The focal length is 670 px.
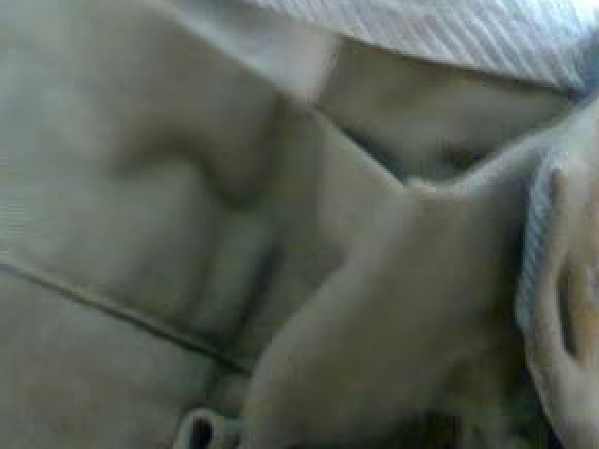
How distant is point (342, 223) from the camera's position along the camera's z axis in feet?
0.35

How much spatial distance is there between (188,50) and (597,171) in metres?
0.07

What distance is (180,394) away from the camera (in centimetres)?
10.5

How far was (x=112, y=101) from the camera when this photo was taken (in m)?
0.10

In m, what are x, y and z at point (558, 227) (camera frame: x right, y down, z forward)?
(0.039, 0.001, 0.103)

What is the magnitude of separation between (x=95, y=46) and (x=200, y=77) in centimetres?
1.7

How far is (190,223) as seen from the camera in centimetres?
10.6

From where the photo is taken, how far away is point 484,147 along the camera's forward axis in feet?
0.36

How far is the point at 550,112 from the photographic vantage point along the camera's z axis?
0.363ft

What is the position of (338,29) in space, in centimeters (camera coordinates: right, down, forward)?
(0.6, -3.1, 10.9)

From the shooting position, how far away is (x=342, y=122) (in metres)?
0.11

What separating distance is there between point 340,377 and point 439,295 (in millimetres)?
20

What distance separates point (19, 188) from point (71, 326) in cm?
2.3

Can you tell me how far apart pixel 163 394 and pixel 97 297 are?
0.061 feet

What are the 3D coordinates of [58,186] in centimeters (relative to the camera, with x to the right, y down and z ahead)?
(-3.8, -0.6, 10.5)

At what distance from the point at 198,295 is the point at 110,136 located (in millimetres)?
29

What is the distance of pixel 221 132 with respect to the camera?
4.20 inches

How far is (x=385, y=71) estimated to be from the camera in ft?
0.36
